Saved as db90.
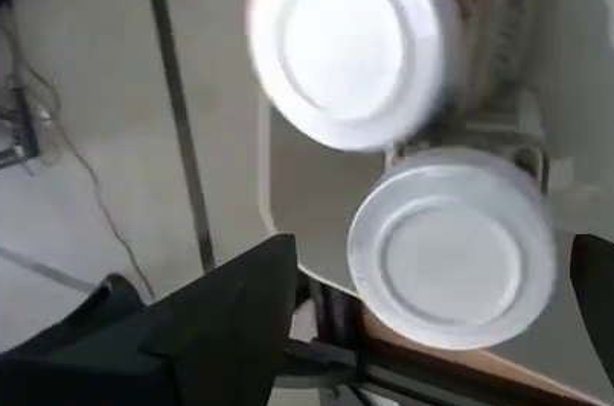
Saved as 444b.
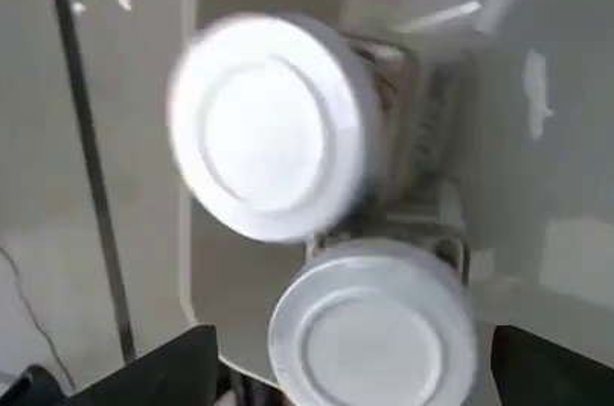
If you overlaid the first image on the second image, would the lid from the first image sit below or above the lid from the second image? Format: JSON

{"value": "above"}

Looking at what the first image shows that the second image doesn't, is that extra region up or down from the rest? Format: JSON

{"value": "down"}

